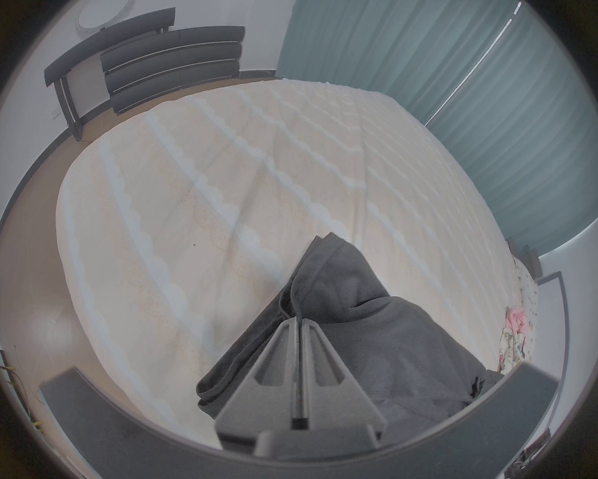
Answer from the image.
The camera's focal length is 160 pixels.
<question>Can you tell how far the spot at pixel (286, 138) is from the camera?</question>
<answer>roughly 217 millimetres</answer>
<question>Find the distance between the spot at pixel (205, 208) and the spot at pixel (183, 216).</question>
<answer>roughly 21 millimetres</answer>
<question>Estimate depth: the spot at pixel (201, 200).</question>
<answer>roughly 139 millimetres</answer>
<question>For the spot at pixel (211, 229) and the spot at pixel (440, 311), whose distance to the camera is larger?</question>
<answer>the spot at pixel (440, 311)</answer>
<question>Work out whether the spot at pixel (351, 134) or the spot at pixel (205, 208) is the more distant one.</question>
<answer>the spot at pixel (351, 134)</answer>
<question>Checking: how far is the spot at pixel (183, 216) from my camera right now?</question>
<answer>roughly 128 millimetres</answer>
